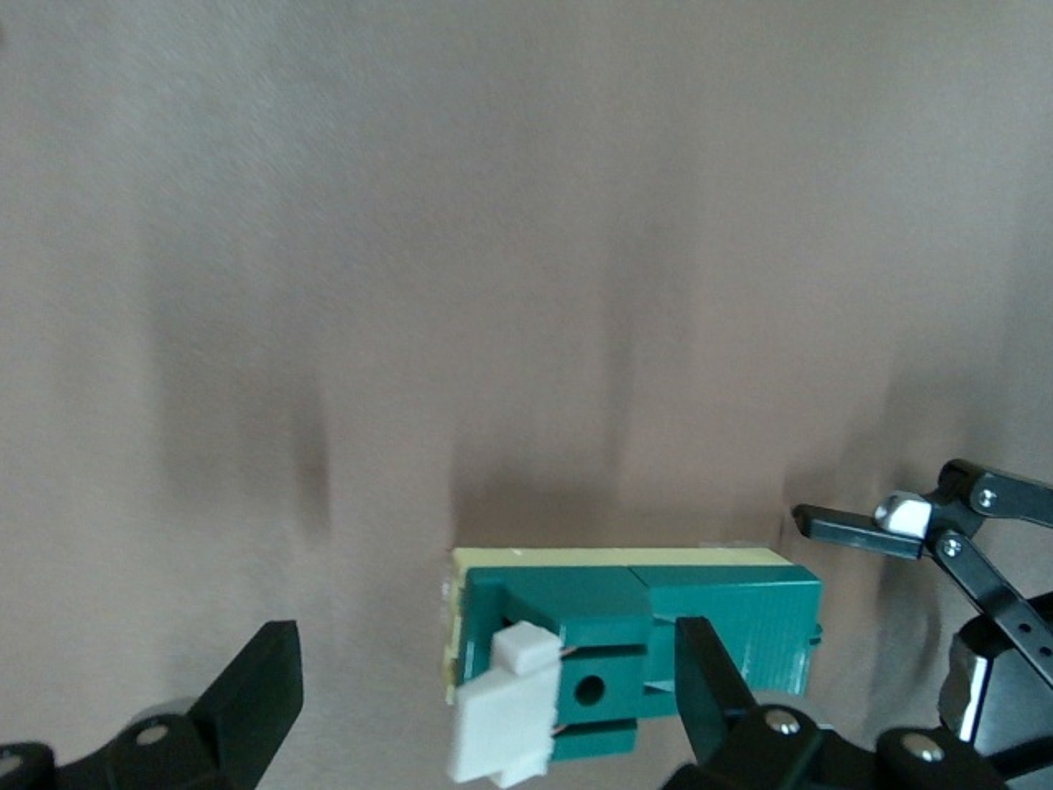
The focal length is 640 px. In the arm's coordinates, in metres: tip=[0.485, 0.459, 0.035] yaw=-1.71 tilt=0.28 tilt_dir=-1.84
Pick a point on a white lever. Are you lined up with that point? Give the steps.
White lever: at (502, 741)
Where the gripper would land: (488, 629)
Error right in the image ≈ -0.001 m
Error up in the image ≈ -0.020 m
Image right, in the arm's axes = (cos(yaw), sin(yaw)) = (cos(-1.71), sin(-1.71)) = (-0.139, -0.990)
Image up, in the arm's axes = (-sin(yaw), cos(yaw)) = (0.990, -0.139)
Move = error right × image right + error up × image up = -0.001 × (-0.139, -0.990) + (-0.020) × (0.990, -0.139) = (-0.020, 0.004) m
Goal = tip + move = (0.485, 0.459) + (-0.020, 0.004) = (0.465, 0.463) m
Distance to move = √((-0.020)² + 0.004²) = 0.02040 m
Lined up (within 0.02 m)? 0.02040 ≥ 0.02, so no
